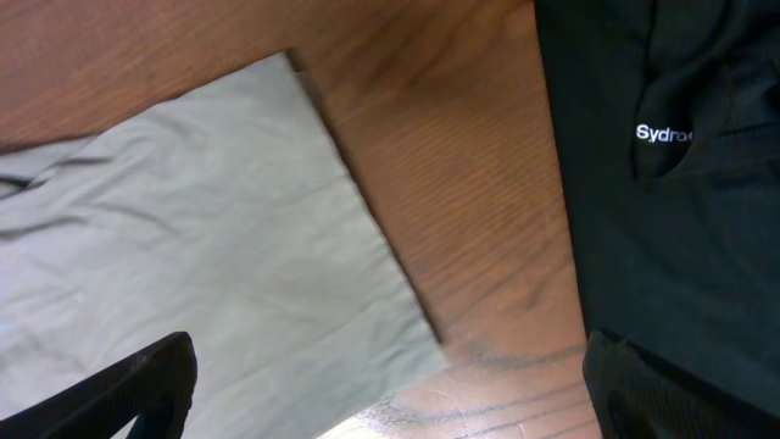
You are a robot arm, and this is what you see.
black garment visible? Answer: yep
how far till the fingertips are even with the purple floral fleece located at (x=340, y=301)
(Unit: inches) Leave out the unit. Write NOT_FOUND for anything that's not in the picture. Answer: NOT_FOUND
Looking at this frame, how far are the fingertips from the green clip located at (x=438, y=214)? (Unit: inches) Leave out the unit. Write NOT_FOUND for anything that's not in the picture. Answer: NOT_FOUND
